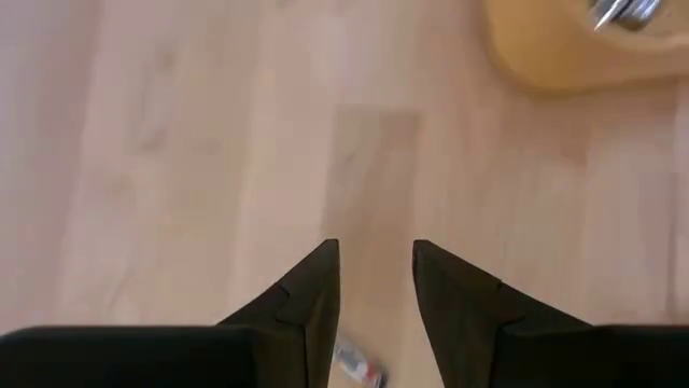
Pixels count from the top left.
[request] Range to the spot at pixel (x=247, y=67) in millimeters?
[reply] 200
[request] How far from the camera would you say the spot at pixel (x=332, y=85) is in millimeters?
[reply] 198
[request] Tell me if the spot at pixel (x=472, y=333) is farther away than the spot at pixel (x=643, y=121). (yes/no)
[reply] no
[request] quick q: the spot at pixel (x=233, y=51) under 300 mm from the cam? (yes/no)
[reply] yes
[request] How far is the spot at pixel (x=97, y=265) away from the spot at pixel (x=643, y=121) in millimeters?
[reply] 315
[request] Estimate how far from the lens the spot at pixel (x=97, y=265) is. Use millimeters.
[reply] 192
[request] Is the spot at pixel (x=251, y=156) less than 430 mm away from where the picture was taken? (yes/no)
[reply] yes
